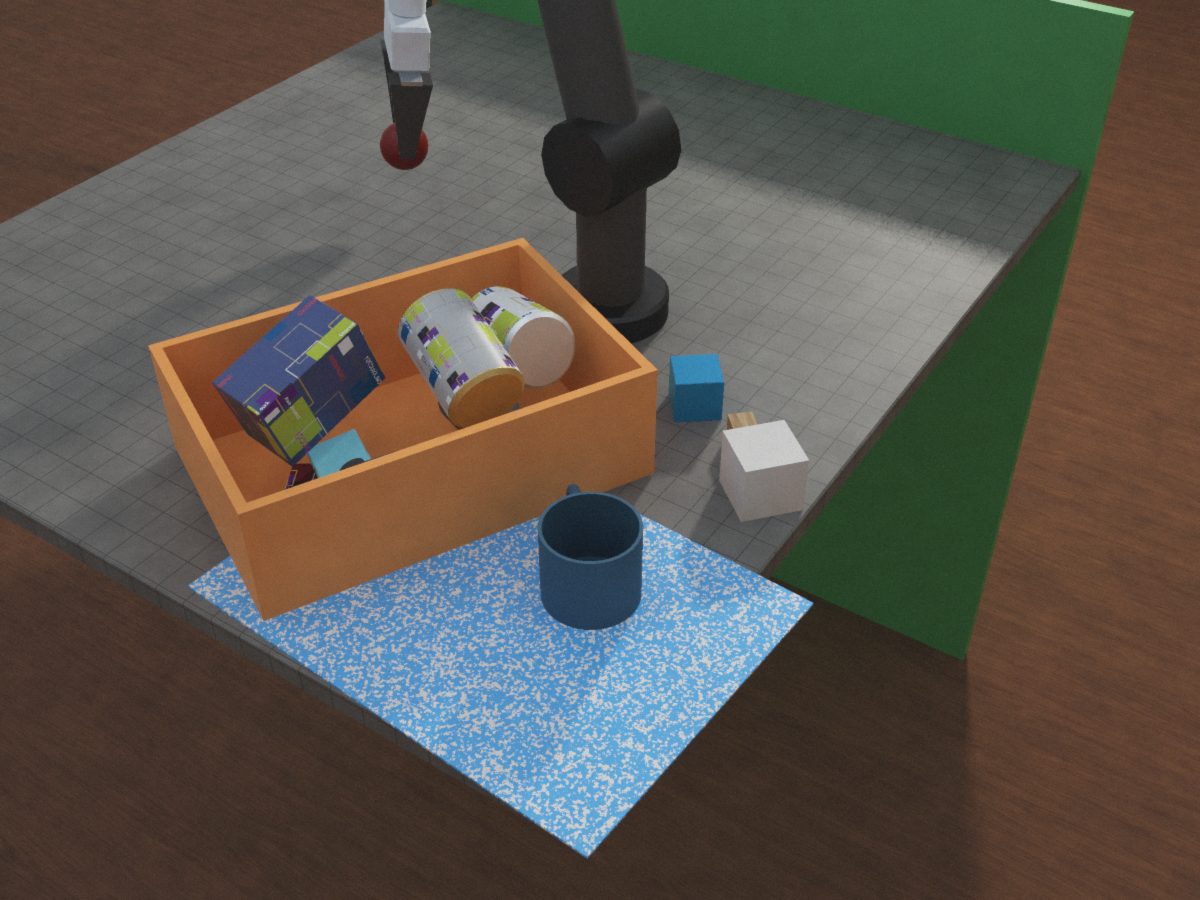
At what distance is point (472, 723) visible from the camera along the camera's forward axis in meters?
1.02

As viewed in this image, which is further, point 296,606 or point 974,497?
point 974,497

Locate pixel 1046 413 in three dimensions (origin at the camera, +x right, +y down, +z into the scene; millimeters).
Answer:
(956, -78, 2840)

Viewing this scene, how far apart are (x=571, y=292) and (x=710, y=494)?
23.4cm

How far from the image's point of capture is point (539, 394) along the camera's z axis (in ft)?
4.38

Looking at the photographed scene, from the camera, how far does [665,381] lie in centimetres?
136.0

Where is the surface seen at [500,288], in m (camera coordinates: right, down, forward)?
(-0.097, -0.157, 1.286)

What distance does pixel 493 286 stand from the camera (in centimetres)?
134.6

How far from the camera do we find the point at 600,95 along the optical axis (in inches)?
49.88

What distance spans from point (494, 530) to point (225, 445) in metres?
0.29

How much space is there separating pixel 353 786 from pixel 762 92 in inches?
48.60

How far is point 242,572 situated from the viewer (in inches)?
44.15

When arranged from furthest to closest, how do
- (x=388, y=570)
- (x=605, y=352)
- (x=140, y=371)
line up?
(x=140, y=371) > (x=605, y=352) > (x=388, y=570)

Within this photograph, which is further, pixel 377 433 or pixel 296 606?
pixel 377 433

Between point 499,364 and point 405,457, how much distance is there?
0.12 m

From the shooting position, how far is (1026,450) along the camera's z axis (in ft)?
9.01

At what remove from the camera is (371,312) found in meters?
1.29
